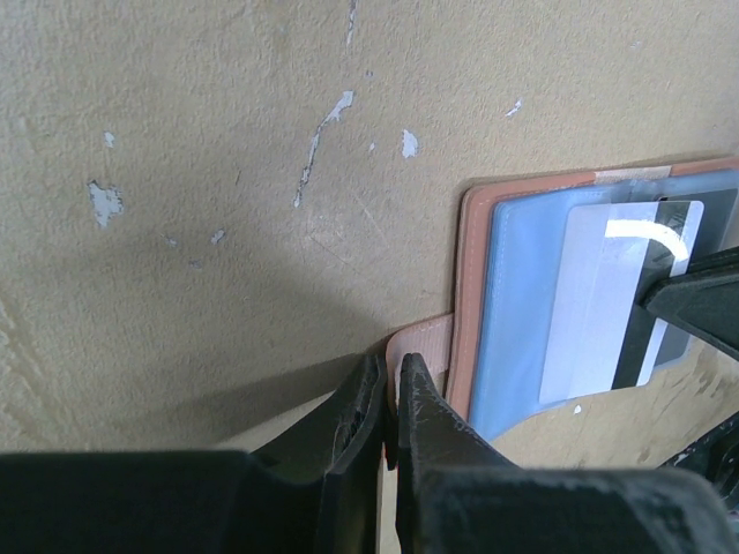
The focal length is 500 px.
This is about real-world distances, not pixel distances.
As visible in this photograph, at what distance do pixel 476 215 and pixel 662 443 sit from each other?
25.3cm

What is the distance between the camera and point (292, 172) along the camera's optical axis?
11.9 cm

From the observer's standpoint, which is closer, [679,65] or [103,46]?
[103,46]

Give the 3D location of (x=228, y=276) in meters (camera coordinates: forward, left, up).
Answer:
(0.121, 0.033, 0.000)

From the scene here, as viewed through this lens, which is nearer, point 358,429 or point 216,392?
point 358,429

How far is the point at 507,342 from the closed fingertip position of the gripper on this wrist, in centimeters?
4.5

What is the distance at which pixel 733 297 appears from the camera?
0.174 m

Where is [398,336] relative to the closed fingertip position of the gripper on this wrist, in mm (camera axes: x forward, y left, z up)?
(4, -1, 8)

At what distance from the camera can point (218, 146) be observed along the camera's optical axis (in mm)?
109

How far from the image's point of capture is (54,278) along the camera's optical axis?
0.105 meters

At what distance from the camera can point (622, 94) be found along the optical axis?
0.528 feet

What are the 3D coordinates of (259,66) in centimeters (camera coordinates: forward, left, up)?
(10.7, 2.3, 4.4)

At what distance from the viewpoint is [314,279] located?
13.2 centimetres

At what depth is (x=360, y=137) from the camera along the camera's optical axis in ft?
0.404

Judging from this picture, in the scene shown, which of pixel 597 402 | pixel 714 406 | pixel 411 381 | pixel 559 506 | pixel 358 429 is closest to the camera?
pixel 559 506

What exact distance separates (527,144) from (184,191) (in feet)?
0.325

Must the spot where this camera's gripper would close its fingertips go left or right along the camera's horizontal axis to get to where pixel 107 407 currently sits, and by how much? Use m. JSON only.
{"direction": "left", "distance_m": 0.068}

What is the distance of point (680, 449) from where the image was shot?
32.1 centimetres

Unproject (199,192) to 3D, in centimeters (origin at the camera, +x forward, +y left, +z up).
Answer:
(11.1, 3.6, 1.8)

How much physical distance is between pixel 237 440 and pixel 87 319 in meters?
0.052

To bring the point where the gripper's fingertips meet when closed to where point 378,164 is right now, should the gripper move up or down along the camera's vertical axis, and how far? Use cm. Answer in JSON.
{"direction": "up", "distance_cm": 5.5}

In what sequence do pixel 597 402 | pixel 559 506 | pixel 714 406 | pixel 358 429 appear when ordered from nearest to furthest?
1. pixel 559 506
2. pixel 358 429
3. pixel 597 402
4. pixel 714 406

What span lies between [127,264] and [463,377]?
0.108 m

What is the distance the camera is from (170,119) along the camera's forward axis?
103 millimetres

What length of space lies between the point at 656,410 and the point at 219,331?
10.33 inches

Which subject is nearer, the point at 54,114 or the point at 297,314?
the point at 54,114
